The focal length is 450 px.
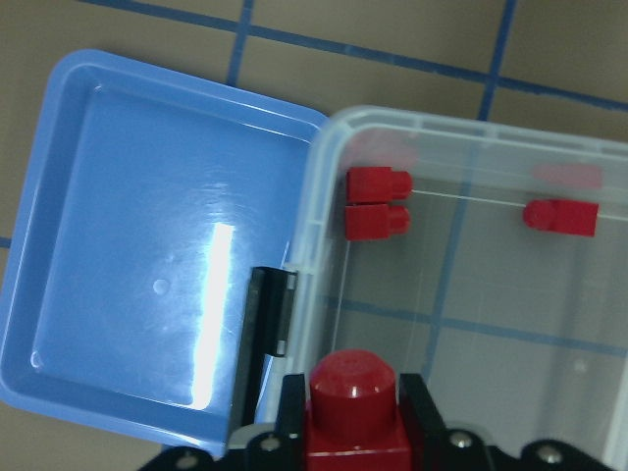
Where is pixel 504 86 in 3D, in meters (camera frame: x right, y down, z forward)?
(0.176, -0.141, 0.427)

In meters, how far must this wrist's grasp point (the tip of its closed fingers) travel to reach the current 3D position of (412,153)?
0.210

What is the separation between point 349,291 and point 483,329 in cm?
13.5

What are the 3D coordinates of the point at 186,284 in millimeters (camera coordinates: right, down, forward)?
(-124, 45, 435)

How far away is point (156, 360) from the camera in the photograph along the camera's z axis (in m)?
0.442

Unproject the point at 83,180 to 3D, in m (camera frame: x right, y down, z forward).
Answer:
(-0.218, -0.054, 0.425)

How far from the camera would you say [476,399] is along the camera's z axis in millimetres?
448

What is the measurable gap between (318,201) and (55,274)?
307 millimetres

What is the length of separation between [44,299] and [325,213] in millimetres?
322

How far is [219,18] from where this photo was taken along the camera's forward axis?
415mm

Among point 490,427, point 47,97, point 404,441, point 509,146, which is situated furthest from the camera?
point 490,427

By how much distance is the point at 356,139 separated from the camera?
27.6 cm

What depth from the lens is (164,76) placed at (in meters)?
0.392

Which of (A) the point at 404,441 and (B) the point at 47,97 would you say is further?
(B) the point at 47,97

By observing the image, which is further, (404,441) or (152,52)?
(152,52)

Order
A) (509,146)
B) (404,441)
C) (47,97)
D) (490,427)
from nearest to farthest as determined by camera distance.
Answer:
1. (404,441)
2. (509,146)
3. (47,97)
4. (490,427)

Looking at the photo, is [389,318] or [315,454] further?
[389,318]

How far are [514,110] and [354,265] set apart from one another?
21.0 centimetres

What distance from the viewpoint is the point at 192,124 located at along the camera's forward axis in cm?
42.1

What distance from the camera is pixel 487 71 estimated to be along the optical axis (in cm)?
42.5

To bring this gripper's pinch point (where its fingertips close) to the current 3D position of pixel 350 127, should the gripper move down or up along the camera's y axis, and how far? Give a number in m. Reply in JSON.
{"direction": "up", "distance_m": 0.121}

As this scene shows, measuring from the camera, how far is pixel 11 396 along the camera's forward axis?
16.29 inches

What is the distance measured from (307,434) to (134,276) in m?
0.352

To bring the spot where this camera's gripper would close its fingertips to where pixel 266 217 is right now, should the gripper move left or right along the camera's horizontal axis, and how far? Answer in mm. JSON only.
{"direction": "left", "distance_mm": 60}

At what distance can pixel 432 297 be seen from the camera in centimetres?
43.8

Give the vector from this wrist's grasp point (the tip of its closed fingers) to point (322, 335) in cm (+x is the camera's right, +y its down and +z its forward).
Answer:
(-0.7, 3.7, 27.7)

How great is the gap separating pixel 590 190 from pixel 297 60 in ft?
0.902
